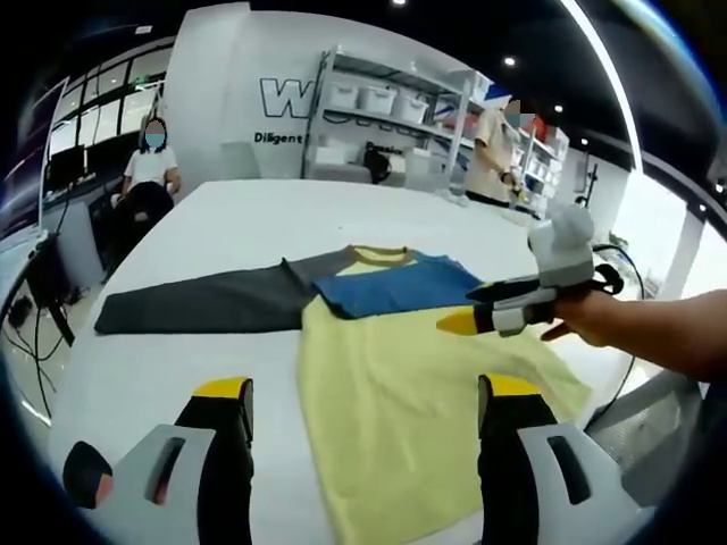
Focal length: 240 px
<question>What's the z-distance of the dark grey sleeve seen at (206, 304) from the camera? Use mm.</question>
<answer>About 252 mm.</answer>
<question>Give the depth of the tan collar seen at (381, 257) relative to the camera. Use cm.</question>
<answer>About 44.5 cm.</answer>
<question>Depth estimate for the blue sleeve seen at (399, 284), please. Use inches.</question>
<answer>About 14.7 in.</answer>
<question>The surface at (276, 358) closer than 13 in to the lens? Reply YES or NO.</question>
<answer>YES.</answer>
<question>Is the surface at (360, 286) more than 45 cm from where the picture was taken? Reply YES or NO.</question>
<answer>NO.</answer>
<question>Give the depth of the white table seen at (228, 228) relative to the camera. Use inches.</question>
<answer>About 17.8 in.</answer>
